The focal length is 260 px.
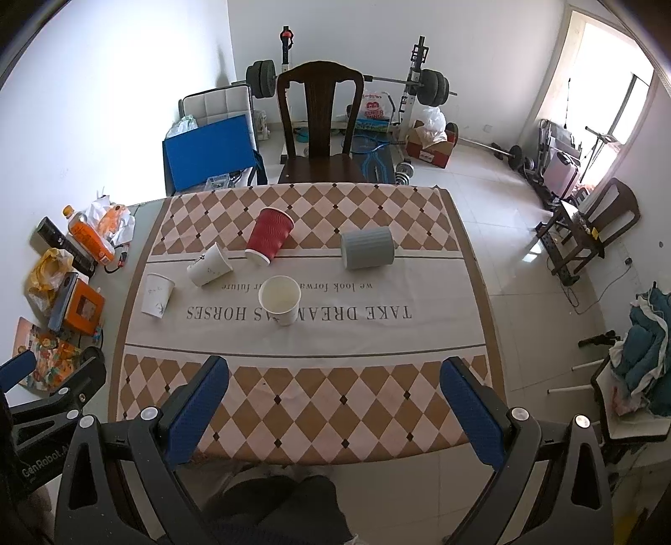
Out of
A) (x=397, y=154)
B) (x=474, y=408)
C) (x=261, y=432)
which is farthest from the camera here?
(x=397, y=154)

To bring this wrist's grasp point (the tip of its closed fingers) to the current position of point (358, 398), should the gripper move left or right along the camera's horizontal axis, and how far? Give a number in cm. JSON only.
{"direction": "right", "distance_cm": 4.7}

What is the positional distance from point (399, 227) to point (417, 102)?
1.78 metres

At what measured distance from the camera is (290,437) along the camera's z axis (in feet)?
1.33

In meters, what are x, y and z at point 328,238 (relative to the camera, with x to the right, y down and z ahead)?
(-0.011, -0.112, 0.616)

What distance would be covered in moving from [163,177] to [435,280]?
128.3cm

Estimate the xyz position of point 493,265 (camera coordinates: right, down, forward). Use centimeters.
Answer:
(107.1, -13.4, 149.1)

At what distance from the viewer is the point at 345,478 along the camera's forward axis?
0.87m

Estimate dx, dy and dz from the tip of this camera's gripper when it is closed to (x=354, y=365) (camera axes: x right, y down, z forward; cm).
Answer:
(3.9, 11.6, 34.8)

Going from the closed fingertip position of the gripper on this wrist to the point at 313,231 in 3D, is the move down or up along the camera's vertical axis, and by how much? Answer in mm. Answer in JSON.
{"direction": "up", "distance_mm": 168}

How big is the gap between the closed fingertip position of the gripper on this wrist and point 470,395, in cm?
7.0

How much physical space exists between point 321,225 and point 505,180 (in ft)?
7.87

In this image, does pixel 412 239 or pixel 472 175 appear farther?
pixel 472 175

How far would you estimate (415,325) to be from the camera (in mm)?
519

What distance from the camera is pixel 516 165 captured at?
207.7cm

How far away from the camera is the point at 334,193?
692mm

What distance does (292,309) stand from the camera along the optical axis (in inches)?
17.24

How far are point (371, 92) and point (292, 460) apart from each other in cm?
236.4

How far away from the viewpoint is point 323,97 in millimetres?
1023

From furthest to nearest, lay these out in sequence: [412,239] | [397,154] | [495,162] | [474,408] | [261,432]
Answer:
[495,162] > [397,154] > [412,239] > [261,432] > [474,408]

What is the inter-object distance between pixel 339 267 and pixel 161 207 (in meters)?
0.60

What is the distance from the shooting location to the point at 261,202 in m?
0.67

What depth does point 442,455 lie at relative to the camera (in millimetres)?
920

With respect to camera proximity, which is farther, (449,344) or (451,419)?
(449,344)

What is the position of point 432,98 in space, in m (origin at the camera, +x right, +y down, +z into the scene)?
(0.751, -1.414, 1.480)

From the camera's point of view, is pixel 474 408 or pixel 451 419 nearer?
pixel 474 408

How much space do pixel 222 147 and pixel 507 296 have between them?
184.8 cm
